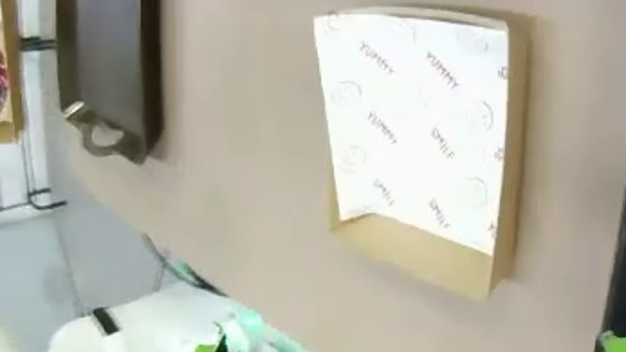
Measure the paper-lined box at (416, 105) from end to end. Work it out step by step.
True span ≈ 15.2 cm
Opposite edges: (408, 271), (422, 10)
Span in the image = √((422 - 408)² + (271 - 10)²) = 261 px
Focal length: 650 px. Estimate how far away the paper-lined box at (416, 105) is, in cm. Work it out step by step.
Distance from the camera = focal length · true span / span in the image = 650 · 15.2 / 261 = 37.9 cm
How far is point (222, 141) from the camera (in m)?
0.547
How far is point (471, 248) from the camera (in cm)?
37.5
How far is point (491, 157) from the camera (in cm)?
35.3
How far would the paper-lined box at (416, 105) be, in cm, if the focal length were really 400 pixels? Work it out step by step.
Distance from the camera = focal length · true span / span in the image = 400 · 15.2 / 261 = 23.3 cm
